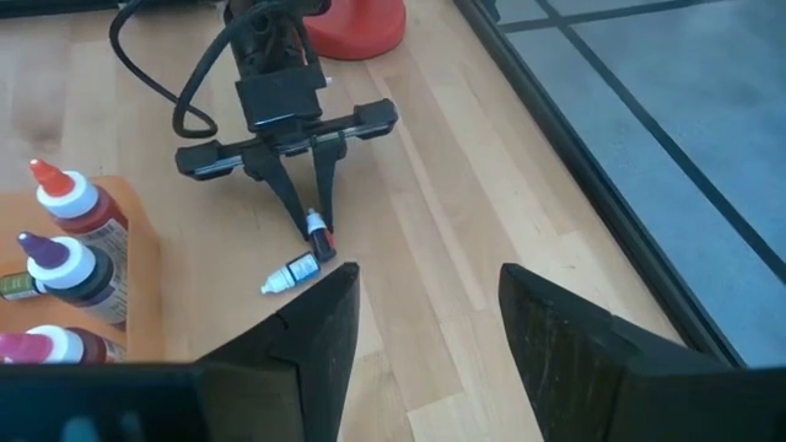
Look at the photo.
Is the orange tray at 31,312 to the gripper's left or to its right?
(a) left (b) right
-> a
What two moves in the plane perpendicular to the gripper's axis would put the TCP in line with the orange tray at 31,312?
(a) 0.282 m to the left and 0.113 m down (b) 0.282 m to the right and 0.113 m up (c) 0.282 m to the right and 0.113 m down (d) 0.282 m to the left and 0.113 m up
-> a
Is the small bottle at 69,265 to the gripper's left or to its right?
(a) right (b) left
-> b
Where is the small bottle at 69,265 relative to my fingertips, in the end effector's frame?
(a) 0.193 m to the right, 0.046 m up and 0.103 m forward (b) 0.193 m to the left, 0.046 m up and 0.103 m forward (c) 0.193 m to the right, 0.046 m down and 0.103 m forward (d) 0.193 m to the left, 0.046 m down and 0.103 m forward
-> d
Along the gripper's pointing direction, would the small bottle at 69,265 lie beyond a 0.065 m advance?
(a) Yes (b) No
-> a
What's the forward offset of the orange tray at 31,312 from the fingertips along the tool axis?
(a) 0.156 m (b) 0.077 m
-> a
